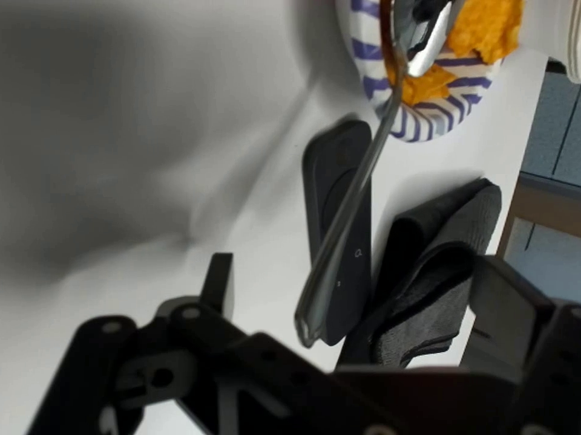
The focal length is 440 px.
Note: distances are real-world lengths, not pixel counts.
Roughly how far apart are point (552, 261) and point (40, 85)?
2.620 meters

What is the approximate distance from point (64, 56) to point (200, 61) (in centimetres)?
4.5

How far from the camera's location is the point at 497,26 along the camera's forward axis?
0.224 metres

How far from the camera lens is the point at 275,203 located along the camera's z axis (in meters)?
0.205

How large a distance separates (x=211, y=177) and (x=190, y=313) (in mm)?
73

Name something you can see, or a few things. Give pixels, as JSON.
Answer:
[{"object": "black remote", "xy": [339, 182]}]

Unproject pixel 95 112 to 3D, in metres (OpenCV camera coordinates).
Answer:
(-0.059, -0.032, 0.131)

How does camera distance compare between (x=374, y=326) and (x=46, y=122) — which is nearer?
(x=46, y=122)

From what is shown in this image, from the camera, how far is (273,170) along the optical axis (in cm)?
19.7

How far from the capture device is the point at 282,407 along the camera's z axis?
0.079m

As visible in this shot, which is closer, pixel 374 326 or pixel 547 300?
pixel 547 300

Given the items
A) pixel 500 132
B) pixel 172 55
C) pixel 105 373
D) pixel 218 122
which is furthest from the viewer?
pixel 500 132

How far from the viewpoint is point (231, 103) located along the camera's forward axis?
0.167 meters

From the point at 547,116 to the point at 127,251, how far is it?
2.268 m

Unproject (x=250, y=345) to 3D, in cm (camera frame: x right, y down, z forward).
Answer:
(-0.9, 2.7, 9.3)

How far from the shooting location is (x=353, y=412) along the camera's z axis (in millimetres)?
73

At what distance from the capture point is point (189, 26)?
0.472ft

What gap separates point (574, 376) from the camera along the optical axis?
0.289ft
